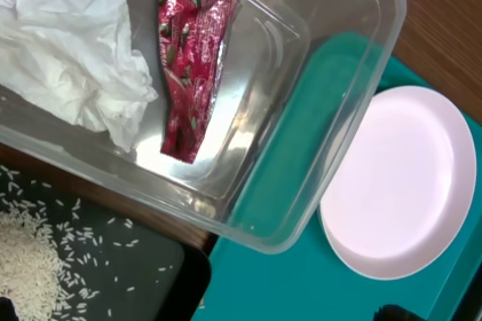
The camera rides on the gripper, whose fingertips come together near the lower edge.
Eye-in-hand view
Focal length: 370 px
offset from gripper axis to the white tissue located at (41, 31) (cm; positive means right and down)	-10, -6
